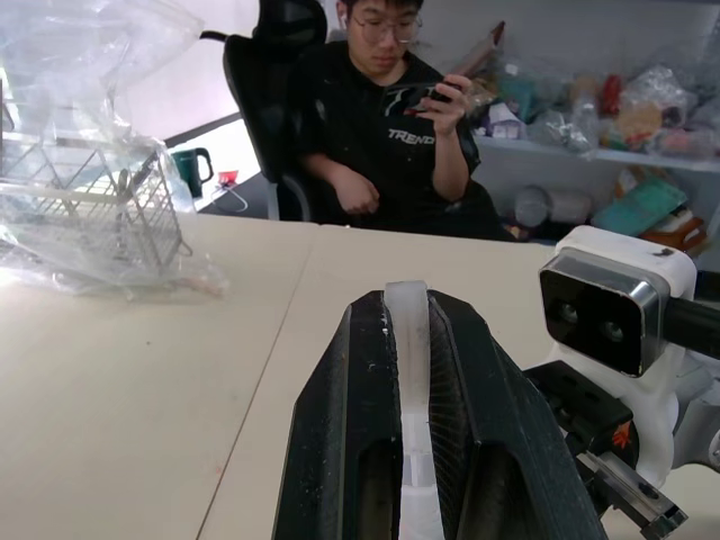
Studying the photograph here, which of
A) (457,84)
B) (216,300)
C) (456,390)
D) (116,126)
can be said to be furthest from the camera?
(457,84)

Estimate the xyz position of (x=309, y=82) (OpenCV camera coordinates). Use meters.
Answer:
(-0.117, -0.436, 1.029)

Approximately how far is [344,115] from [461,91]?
27.9cm

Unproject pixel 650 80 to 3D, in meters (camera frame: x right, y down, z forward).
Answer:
(0.903, -0.589, 1.364)

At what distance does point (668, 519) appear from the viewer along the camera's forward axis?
14.0 cm

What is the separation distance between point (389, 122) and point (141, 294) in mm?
720

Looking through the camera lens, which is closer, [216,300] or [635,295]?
[635,295]

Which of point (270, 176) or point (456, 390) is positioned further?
point (270, 176)

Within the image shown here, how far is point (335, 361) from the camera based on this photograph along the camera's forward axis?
74 millimetres

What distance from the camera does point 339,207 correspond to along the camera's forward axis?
105.2 centimetres

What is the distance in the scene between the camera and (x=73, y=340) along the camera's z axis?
409mm

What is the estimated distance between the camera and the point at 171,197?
0.467 metres

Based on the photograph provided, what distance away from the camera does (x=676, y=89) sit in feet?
4.395

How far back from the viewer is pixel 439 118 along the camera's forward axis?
0.881 metres

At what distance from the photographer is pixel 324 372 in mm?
72

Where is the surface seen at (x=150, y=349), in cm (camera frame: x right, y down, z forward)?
(-19.5, 7.4, 41.0)

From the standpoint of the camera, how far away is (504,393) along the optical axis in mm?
65

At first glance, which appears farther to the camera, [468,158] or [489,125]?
[489,125]

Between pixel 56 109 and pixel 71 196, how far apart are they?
2.82 inches

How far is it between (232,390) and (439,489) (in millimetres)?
332

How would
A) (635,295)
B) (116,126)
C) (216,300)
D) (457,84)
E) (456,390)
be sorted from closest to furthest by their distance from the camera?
(456,390), (635,295), (116,126), (216,300), (457,84)

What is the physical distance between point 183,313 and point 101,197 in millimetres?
138

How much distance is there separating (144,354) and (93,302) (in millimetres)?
108
